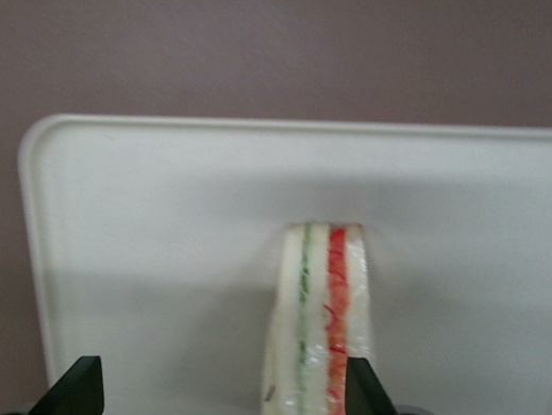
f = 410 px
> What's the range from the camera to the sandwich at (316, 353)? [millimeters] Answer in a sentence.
The sandwich at (316, 353) sits 218 millimetres from the camera.
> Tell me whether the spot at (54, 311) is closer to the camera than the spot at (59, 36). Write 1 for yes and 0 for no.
0
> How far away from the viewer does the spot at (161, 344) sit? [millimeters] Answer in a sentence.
Looking through the camera, the spot at (161, 344) is about 289 millimetres away.
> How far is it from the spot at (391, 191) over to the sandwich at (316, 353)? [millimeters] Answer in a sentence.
A straight line from the spot at (391, 191) to the sandwich at (316, 353) would be 110 millimetres long.
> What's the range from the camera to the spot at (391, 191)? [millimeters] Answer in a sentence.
Looking through the camera, the spot at (391, 191) is about 260 millimetres away.
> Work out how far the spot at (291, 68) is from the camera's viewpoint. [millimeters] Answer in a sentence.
From the viewpoint of this photo, the spot at (291, 68) is 247 millimetres away.
